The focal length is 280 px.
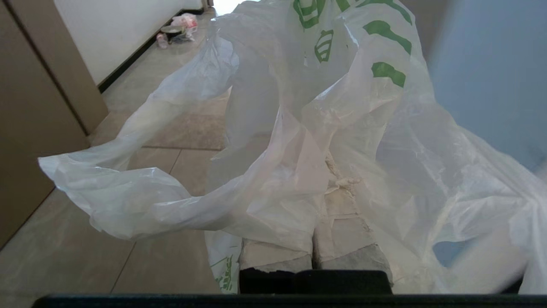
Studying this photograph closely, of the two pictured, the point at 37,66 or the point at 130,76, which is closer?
the point at 37,66

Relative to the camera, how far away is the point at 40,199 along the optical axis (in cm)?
95.9

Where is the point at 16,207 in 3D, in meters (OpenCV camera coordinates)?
(-0.824, 0.167, 0.878)

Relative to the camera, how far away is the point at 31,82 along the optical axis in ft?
3.020

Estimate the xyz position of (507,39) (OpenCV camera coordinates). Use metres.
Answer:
(0.236, -0.117, 0.278)

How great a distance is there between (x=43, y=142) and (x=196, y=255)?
0.691m

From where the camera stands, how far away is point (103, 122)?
1.316m

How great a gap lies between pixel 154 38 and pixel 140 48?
225 millimetres

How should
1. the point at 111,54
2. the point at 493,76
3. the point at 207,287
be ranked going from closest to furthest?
the point at 493,76 → the point at 207,287 → the point at 111,54

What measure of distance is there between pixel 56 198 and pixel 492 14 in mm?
1265

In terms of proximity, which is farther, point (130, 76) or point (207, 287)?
point (130, 76)

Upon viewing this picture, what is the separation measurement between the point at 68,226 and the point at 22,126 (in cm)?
35.6

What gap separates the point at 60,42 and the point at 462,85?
132.6 centimetres

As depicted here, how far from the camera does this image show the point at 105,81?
1.559 meters

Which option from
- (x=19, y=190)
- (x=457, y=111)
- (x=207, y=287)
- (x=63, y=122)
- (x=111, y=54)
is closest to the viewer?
(x=457, y=111)

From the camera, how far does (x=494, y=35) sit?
0.295 metres

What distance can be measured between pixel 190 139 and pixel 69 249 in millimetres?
580

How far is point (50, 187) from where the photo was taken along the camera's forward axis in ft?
3.255

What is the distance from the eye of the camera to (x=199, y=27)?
2.284m

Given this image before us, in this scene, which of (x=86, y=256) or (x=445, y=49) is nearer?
(x=445, y=49)

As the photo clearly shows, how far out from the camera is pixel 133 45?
182.0cm

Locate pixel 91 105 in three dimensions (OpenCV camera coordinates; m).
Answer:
(-0.818, -0.221, 1.226)

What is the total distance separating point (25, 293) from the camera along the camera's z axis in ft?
2.443
